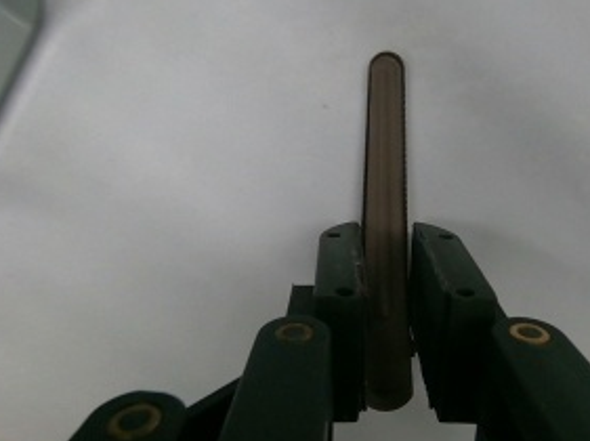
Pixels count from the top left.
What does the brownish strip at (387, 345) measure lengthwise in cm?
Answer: 7.6 centimetres
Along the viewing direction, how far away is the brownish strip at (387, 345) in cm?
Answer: 8.7 centimetres
